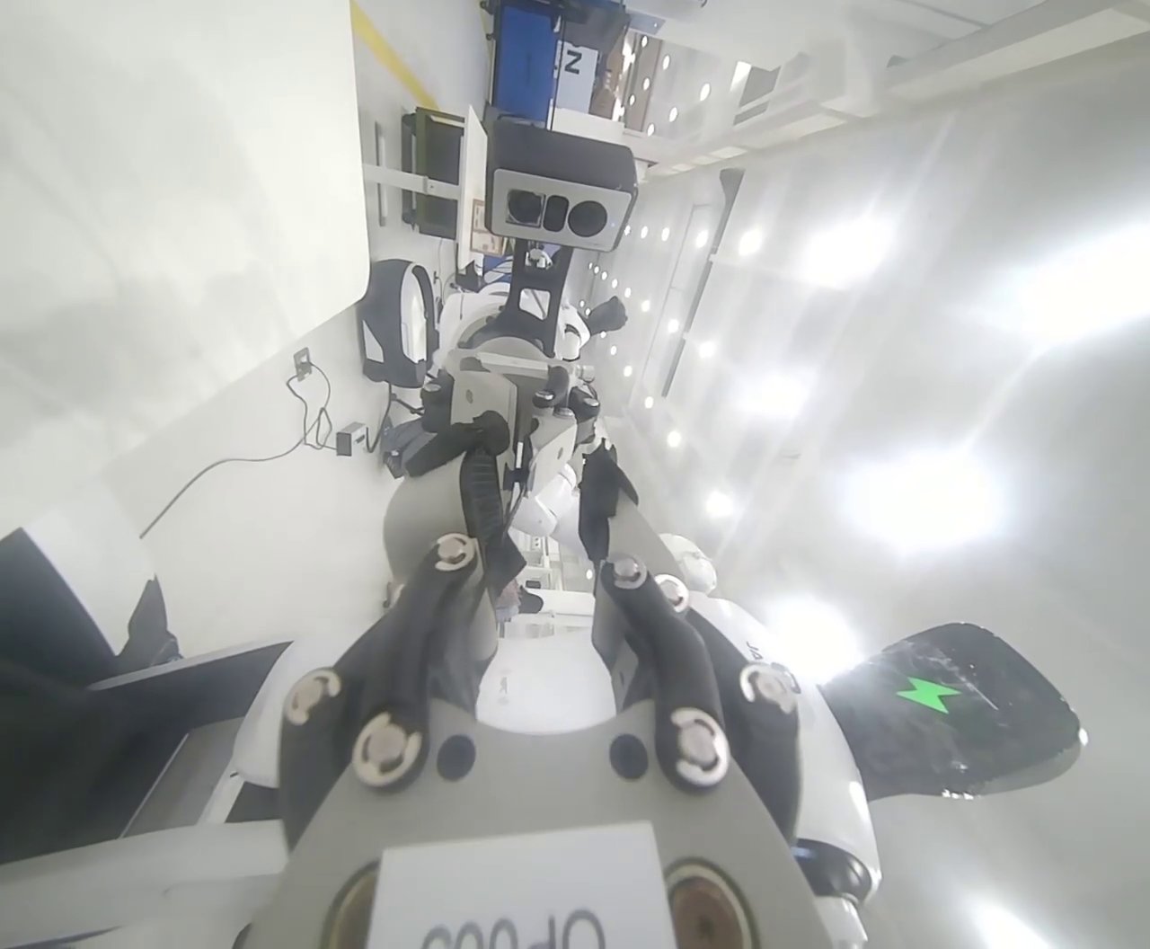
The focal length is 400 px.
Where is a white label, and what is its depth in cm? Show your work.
Position in the image: (515, 884)
Endpoints: (375, 885), (664, 885)
Span in pixels = 664 - 375 = 289 px
True span ≈ 3.3 cm
Depth = focal length · true span / span in pixels = 400 · 3.3 / 289 = 4.6 cm
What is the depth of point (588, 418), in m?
0.195
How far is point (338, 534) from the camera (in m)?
2.266
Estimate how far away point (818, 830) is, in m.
0.351
